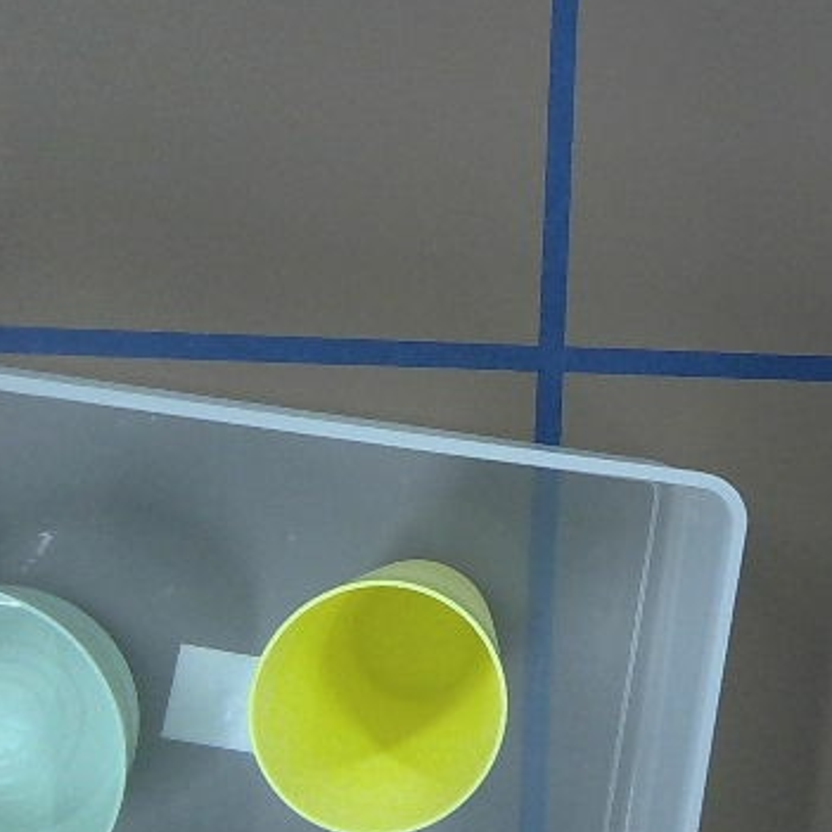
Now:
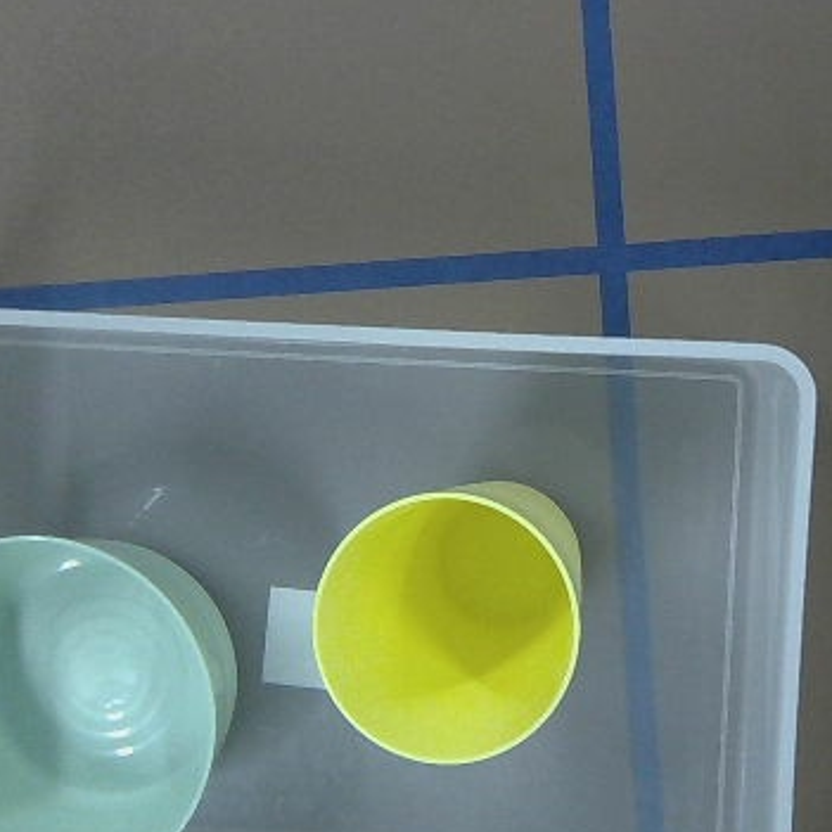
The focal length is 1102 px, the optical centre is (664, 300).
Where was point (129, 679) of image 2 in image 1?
[23, 725]
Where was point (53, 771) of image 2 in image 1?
out of view
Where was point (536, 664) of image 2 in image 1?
[454, 747]
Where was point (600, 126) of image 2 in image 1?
[553, 235]
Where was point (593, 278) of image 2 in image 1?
[532, 375]
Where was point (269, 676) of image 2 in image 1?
[169, 731]
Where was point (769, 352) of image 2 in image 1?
[703, 479]
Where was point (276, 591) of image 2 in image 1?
[185, 648]
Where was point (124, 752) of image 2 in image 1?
[8, 799]
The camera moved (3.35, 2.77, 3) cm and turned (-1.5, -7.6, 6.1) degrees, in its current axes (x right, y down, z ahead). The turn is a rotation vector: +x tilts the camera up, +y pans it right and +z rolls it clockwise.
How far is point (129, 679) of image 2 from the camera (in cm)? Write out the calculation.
In image 1: (23, 725)
Lens distortion: small
Without the rotation = (23, 725) rotated by (1.5, 7.6, -6.1) degrees = (253, 721)
Disparity in x = 253 - 129 = 124 px
Pixels from centre = 253 - 664 = -411 px
Depth = (focal length * move right - pixels from centre * move ahead) / disparity = (1102 * 3.35 - (-411) * 3) / 124 = (3691.7 - (-1233)) / 124 = 4924.7 / 124 = 39.7 cm
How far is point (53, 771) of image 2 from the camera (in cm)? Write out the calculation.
In image 1: out of view, so can't triangulate
Depth ~ 39.7 cm
